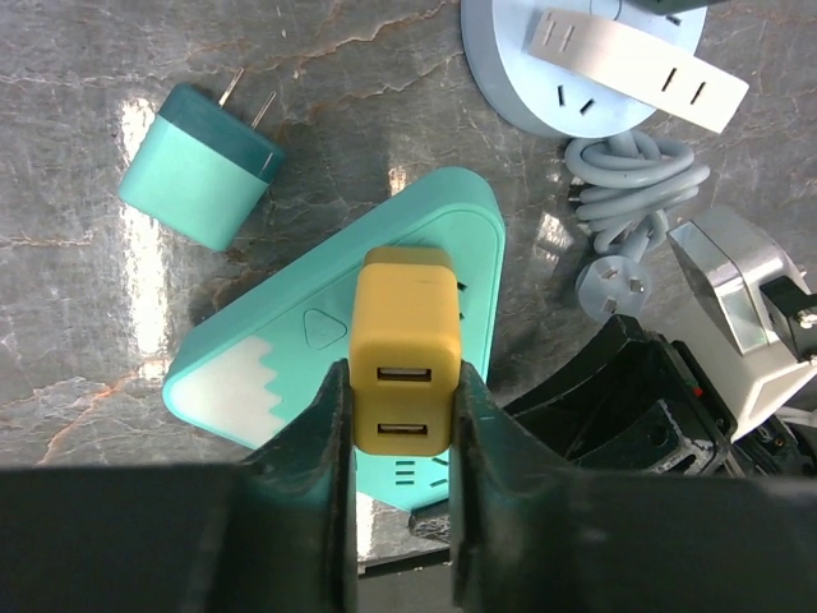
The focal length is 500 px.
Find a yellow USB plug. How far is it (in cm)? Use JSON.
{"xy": [404, 344], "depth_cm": 11.5}
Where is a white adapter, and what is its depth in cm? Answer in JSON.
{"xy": [628, 60], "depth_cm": 14.5}
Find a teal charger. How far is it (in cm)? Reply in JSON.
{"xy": [202, 166], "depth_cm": 16.9}
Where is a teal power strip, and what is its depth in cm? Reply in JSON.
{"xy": [248, 369], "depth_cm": 16.8}
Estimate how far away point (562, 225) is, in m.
0.258
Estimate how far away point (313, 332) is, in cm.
16.0
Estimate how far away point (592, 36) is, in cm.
14.7
